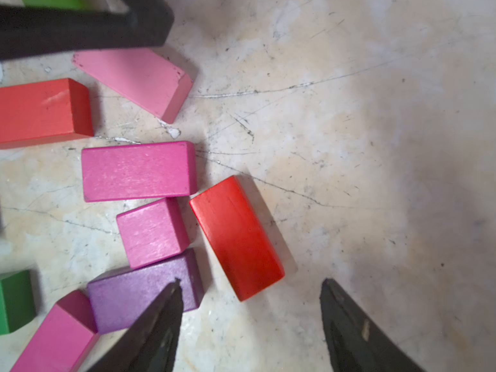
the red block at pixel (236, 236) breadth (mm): 30
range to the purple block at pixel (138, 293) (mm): 122
